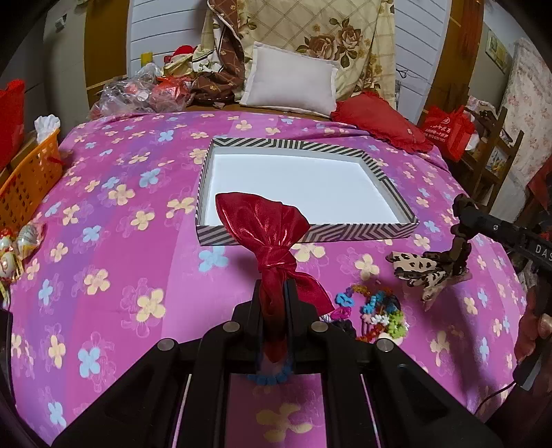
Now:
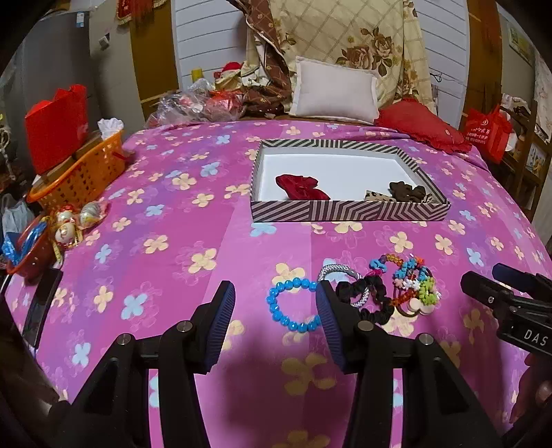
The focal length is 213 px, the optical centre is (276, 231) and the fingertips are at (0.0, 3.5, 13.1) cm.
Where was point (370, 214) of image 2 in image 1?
[332, 236]
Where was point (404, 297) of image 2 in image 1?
[373, 333]
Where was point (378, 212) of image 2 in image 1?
[342, 234]
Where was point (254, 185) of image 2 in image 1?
[200, 204]
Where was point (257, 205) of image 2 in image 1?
[204, 229]
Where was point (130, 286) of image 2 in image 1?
[80, 337]
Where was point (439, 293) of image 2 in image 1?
[407, 324]
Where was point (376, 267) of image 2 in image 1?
[343, 303]
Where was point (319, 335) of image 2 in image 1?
[289, 384]
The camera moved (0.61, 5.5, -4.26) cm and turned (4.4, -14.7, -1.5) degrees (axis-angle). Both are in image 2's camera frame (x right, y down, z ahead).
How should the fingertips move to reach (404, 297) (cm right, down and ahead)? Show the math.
Match in image 1: (373, 333)
Lens distortion: too large to triangulate
Depth by eye ≈ 19.3 cm
Right of the camera ≈ 14.0 cm
Down from the camera ≈ 7.2 cm
From the fingertips = (right, down, depth) − fingertips = (14.0, 7.2, 19.3) − (0.0, 3.5, 13.1) = (14.0, 3.7, 6.2) cm
Is that point where the fingertips would close? no
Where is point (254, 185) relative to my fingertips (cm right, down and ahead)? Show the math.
Match in image 1: (200, 204)
Lens distortion: small
Without the rotation = (200, 204) rotated by (-4.4, 14.7, 1.5) degrees = (258, 220)
Parallax in y = 220 − 185 = 35 px
Pixels from centre = 220 − 231 = -11 px
Depth = (focal length × move down − pixels from centre × move ahead) / parallax = (213 × 5.5 − (-11) × (-4.26)) / 35 = (1171.5 − 46.86) / 35 = 1124.64 / 35 = 32.1 cm
Right of the camera = (x − centre x) × depth / focal length = (254 − 276) × 32.1 / 213 = -3.3 cm
Down from the camera = (y − centre y) × depth / focal length = (185 − 231) × 32.1 / 213 = -6.9 cm
From the fingertips = (right, down, depth) − fingertips = (-3.3, -6.9, 32.1) − (0.0, 3.5, 13.1) = (-3.3, -10.4, 19.0) cm
Is that point where the fingertips would close? no
